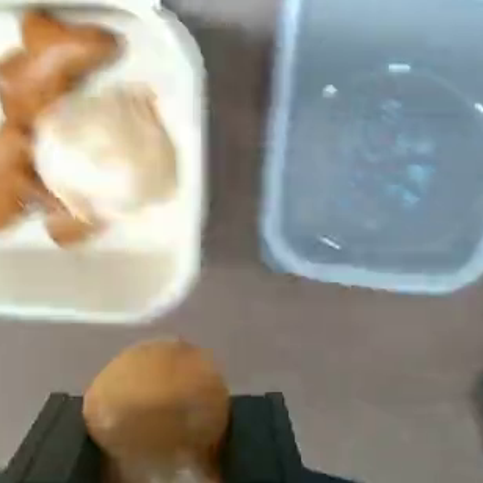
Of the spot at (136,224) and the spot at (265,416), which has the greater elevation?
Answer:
It's the spot at (265,416).
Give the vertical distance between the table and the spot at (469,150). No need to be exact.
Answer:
It's 0 millimeters up.
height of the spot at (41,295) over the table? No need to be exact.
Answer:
Its height is 87 millimeters.
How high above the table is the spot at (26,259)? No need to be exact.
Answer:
Its height is 60 millimeters.
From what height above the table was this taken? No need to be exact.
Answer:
It's 281 millimeters up.
